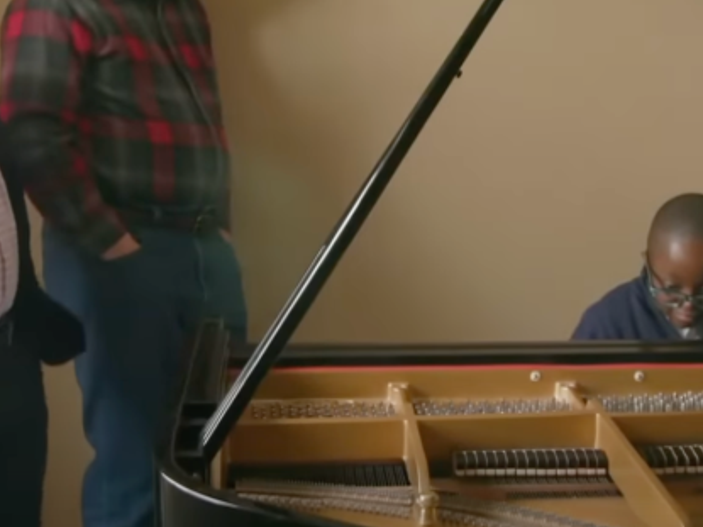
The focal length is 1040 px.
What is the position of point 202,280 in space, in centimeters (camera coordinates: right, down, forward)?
(-28, 3, 197)

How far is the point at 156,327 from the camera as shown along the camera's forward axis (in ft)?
6.40

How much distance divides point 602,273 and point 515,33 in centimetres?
56

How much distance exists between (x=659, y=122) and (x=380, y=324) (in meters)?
0.74

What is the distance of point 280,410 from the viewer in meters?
1.32

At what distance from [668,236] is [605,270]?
0.53 m

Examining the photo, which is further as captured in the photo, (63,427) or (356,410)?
(63,427)

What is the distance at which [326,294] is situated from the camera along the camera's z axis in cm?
223

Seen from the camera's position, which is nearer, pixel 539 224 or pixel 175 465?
pixel 175 465

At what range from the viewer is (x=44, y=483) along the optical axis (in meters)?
2.08

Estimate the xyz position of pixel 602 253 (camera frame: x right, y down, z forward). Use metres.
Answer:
(0.55, -0.02, 2.24)

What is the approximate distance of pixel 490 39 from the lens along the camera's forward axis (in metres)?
2.12

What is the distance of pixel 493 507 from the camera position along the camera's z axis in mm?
1190

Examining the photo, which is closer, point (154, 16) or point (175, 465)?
point (175, 465)

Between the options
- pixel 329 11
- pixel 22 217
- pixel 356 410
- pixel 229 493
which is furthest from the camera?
pixel 329 11

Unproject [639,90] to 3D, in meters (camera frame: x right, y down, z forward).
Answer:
(0.61, -0.37, 2.16)

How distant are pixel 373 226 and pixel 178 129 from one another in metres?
0.49

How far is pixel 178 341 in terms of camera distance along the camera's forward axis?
1.98m

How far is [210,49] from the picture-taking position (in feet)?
6.41

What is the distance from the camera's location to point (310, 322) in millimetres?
2230

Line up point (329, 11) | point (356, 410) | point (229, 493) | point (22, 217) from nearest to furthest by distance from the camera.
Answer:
point (229, 493), point (356, 410), point (22, 217), point (329, 11)

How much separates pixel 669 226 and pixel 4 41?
1.14 meters

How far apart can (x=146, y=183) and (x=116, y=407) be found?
44cm
